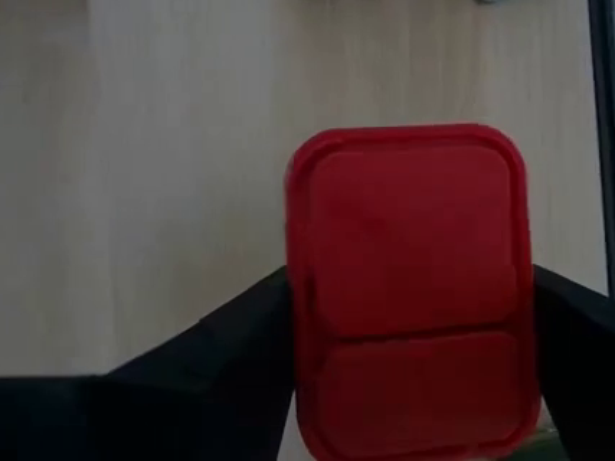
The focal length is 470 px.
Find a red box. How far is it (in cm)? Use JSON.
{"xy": [408, 288], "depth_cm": 8.7}
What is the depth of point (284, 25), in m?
0.18
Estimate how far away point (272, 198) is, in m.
0.18
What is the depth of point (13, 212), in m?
0.29
